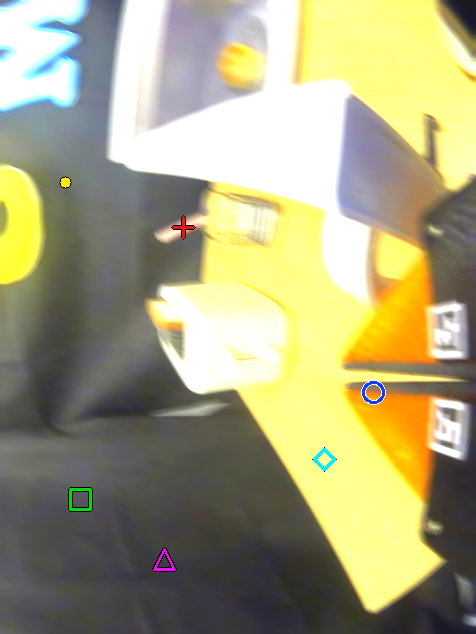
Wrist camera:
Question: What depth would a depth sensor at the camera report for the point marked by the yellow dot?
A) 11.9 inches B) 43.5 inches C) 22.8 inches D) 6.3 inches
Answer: C

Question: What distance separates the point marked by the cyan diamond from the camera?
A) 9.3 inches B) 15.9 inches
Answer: B

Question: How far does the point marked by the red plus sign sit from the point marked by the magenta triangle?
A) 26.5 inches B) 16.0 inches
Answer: A

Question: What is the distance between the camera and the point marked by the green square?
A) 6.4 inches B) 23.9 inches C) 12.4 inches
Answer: B

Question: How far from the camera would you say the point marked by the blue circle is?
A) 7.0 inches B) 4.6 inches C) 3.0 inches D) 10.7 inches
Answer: B

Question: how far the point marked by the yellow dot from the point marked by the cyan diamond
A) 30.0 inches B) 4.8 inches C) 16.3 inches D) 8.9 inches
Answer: A

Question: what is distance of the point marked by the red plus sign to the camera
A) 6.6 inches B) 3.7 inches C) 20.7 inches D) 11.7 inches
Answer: C

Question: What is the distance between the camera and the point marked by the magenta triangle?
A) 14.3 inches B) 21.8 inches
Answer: B

